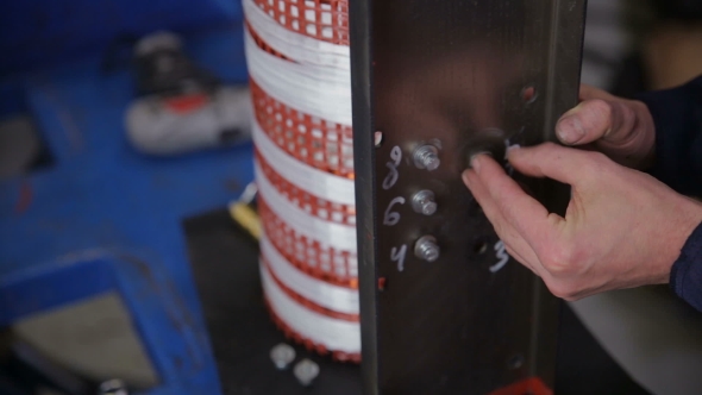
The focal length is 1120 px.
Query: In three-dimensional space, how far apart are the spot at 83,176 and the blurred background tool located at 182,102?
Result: ~0.17 m
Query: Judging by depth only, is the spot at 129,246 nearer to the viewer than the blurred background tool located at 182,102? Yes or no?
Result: yes
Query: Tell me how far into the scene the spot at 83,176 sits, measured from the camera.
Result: ~1.43 m
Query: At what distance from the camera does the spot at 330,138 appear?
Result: ~0.93 m
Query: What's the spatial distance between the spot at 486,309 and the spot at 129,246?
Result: ~0.49 m
